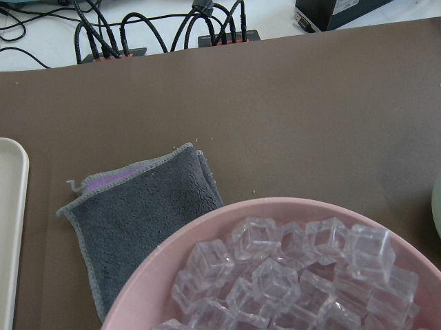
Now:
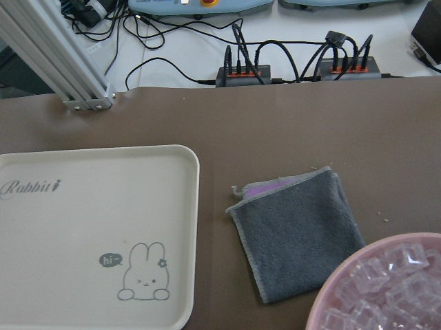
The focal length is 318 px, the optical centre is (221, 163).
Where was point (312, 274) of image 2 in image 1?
hidden
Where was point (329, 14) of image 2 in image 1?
out of view
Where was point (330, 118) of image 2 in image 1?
[199, 88]
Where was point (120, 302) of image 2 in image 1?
out of view
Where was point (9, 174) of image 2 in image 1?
out of view
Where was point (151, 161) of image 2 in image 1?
out of view
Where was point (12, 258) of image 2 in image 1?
out of view
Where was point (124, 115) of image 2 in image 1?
out of view
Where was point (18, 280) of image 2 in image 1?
out of view
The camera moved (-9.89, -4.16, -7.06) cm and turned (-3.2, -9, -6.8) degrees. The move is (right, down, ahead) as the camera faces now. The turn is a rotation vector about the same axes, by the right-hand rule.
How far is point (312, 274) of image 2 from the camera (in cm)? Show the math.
Match in image 1: hidden, so can't triangulate
Depth by eye ≈ 33.0 cm
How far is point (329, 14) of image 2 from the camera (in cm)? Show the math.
Match in image 1: out of view, so can't triangulate
Depth by eye ≈ 59.7 cm
